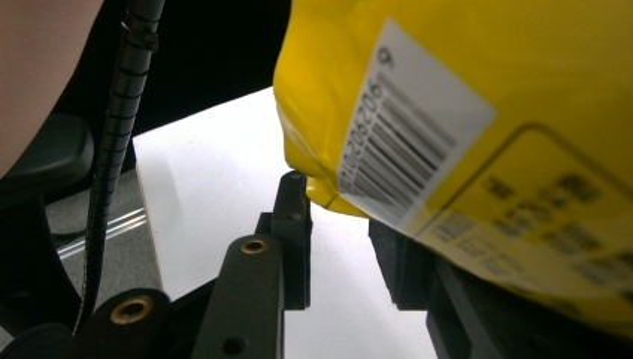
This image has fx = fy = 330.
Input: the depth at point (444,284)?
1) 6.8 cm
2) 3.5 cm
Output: 1) 6.8 cm
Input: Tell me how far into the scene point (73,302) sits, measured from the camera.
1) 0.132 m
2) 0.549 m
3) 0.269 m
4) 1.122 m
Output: 3) 0.269 m
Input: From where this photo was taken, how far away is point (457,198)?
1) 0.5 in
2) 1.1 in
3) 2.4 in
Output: 3) 2.4 in
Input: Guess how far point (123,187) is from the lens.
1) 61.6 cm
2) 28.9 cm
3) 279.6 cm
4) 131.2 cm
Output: 4) 131.2 cm
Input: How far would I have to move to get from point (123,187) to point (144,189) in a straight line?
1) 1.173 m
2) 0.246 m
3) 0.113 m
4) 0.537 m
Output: 1) 1.173 m
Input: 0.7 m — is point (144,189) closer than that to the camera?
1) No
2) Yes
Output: 2) Yes
